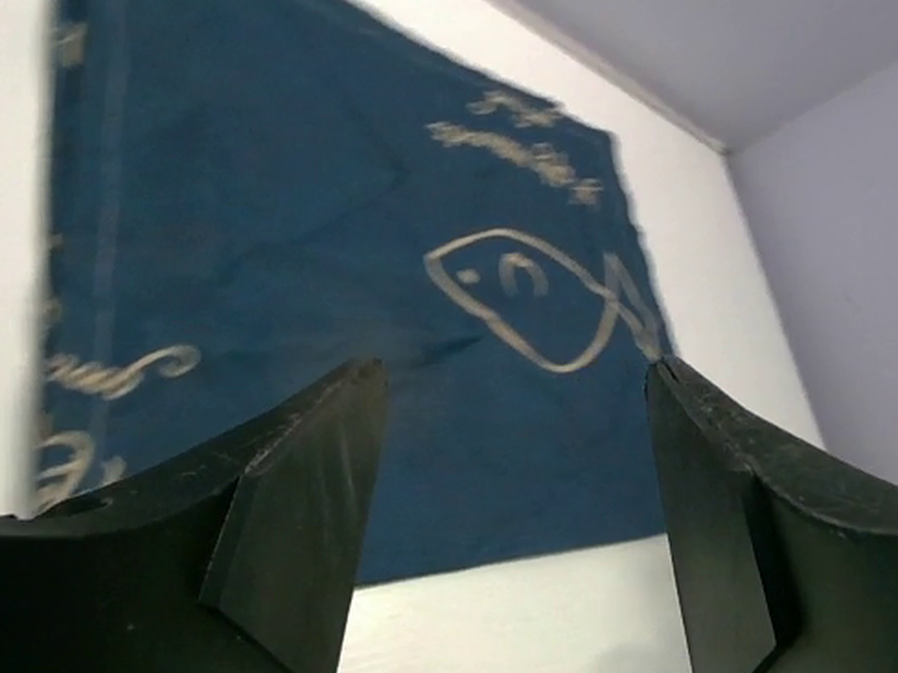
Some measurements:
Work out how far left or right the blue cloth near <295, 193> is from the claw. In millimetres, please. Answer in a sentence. For the fingers to line up with the blue cloth near <295, 193>, the hand should shift 122 mm left.
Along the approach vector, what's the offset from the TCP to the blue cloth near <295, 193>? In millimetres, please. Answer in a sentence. The forward offset of the blue cloth near <295, 193> from the gripper's fingertips along the approach axis is 189 mm.
